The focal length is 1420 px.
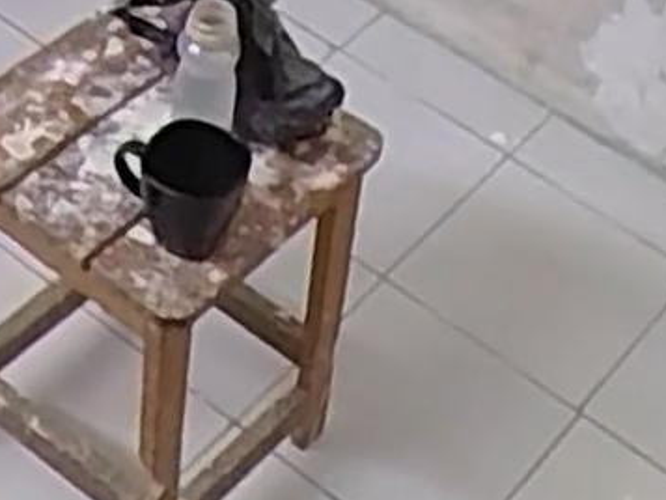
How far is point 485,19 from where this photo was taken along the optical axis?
2063 mm

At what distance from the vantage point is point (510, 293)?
1.885 meters

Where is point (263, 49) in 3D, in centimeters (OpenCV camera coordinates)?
(-6.0, -17.3, 124.2)

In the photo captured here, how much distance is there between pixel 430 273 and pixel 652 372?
309 millimetres

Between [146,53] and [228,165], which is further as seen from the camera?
[146,53]

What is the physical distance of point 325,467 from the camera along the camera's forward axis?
1.681 metres

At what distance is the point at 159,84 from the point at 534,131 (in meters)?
0.896

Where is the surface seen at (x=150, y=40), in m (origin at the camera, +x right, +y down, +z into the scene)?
(-0.166, -0.190, 1.296)

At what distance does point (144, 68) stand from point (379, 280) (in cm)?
65.2

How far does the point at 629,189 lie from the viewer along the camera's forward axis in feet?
6.649

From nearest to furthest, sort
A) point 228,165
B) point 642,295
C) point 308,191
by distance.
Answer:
point 228,165, point 308,191, point 642,295

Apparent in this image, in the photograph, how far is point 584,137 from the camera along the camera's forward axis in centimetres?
205.7

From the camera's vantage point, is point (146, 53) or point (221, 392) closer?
point (146, 53)

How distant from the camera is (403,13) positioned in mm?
2141

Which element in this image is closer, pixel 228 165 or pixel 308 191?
pixel 228 165

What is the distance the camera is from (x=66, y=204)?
3.898 ft

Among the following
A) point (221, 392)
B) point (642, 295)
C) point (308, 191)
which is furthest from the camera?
point (642, 295)

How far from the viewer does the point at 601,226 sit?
6.512ft

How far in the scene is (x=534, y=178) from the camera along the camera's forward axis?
6.648ft

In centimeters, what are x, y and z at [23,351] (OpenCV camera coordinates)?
(-36.7, 12.0, 166.2)

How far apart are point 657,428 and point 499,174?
0.436 meters

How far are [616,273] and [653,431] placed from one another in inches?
9.66

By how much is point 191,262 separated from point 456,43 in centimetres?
103.8
